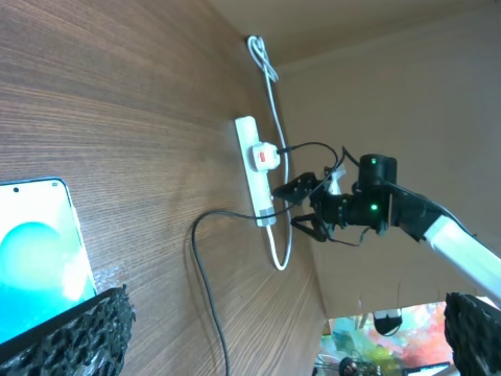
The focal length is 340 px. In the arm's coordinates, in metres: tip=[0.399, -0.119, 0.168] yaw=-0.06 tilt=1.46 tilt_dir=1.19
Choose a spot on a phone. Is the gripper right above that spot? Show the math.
Phone: pixel (26, 264)
Spot straight below the gripper: left of the picture
Error right in the picture: about 0.027 m
Error up in the picture: about 0.067 m
Picture right, in the arm's axes = (cos(yaw), sin(yaw)) = (cos(-0.06), sin(-0.06)) = (0.998, -0.060)
Picture up, in the arm's axes = (-sin(yaw), cos(yaw)) = (0.060, 0.998)
Move = error right * picture right + error up * picture up = 0.027 * (0.998, -0.060) + 0.067 * (0.060, 0.998) = (0.031, 0.065) m
Target = tip + move = (0.399, -0.119) + (0.031, 0.065) = (0.430, -0.054) m
Distance to move = sqrt(0.031^2 + 0.065^2) = 0.072 m
Lined up (within 0.02 m)? 0.072 >= 0.02, so no
